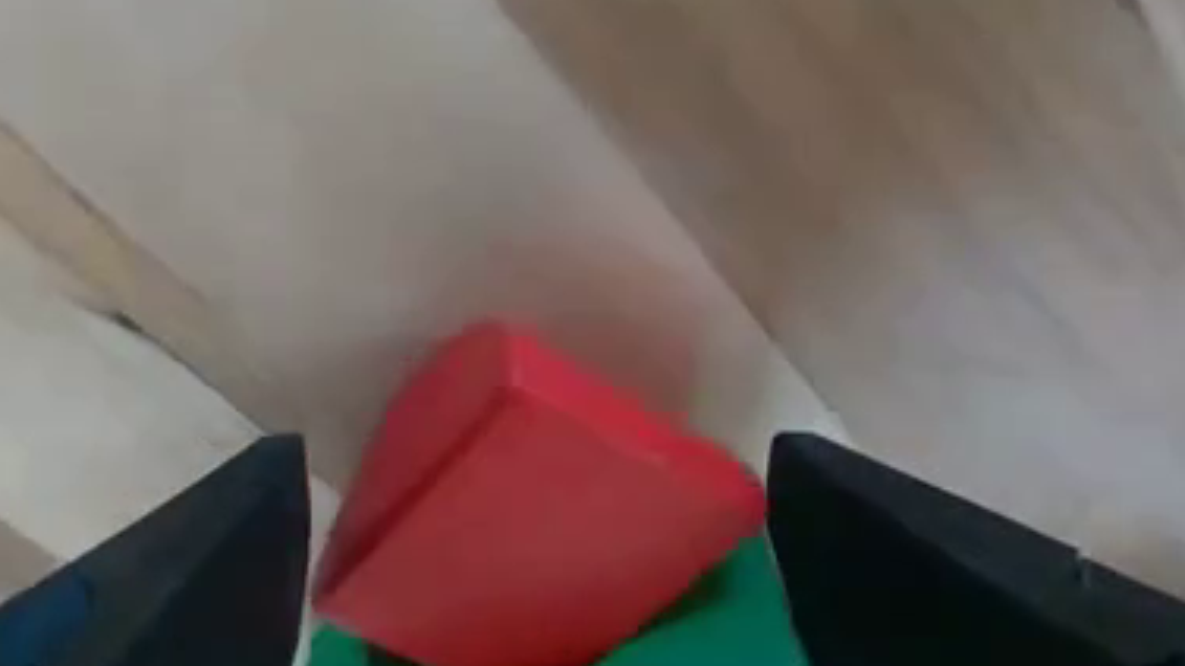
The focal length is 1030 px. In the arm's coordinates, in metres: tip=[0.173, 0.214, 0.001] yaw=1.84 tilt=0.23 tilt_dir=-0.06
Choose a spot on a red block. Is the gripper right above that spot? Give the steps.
Red block: at (545, 513)
Going straight down, the gripper lands at: (556, 474)
Offset right in the image ≈ -0.002 m
Offset up in the image ≈ 0.006 m, after correcting for the viewing angle (in raw pixels, the point is below the landing spot)
Image right, in the arm's axes = (cos(yaw), sin(yaw)) = (cos(1.84), sin(1.84)) = (-0.266, 0.964)
Image up, in the arm's axes = (-sin(yaw), cos(yaw)) = (-0.964, -0.266)
Move = offset right * image right + offset up * image up = -0.002 * (-0.266, 0.964) + 0.006 * (-0.964, -0.266) = (-0.005, -0.004) m
Goal = tip + move = (0.173, 0.214) + (-0.005, -0.004) = (0.168, 0.210) m
Length of the move = sqrt((-0.005)^2 + (-0.004)^2) = 0.006 m
Lined up (within 0.02 m)? 0.006 < 0.02, so yes
